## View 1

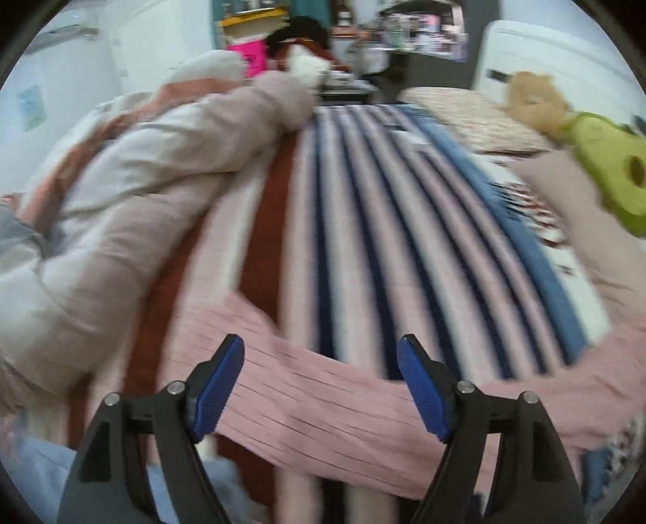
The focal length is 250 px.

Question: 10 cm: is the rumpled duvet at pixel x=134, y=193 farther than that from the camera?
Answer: Yes

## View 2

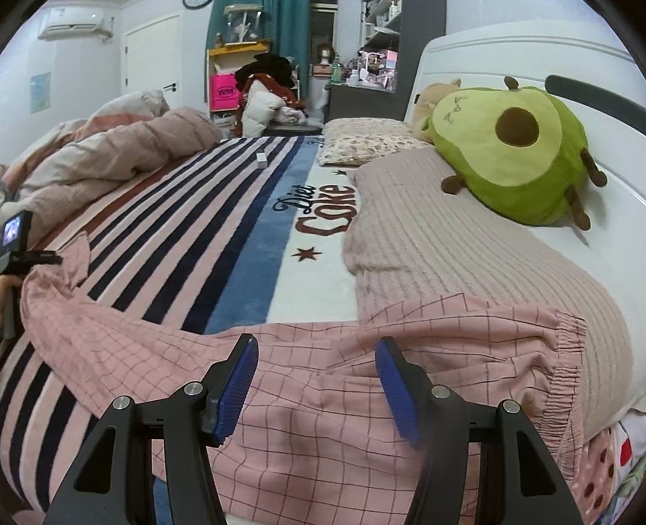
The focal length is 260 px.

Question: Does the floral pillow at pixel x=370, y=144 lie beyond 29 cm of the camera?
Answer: Yes

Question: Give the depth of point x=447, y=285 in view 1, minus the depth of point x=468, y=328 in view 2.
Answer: 18.5 cm

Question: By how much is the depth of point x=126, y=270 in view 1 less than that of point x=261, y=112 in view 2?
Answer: 130.4 cm

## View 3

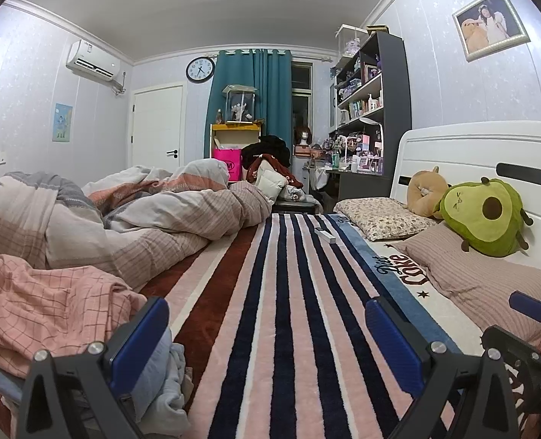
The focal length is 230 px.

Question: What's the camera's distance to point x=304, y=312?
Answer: 46.9 cm

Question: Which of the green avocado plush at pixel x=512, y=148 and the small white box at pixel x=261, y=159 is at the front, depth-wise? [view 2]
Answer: The green avocado plush

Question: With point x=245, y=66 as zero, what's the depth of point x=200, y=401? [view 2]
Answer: -151.4 cm

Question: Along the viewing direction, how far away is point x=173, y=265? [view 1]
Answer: 34.9 cm

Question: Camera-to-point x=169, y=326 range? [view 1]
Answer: 28.1 cm

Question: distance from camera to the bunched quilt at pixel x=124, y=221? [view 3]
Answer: 57.2 cm

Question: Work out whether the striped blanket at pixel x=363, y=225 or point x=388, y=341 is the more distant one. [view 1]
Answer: The striped blanket at pixel x=363, y=225

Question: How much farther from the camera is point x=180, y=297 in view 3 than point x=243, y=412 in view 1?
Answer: 27.7 cm

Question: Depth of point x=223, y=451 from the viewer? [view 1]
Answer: 18.6 cm

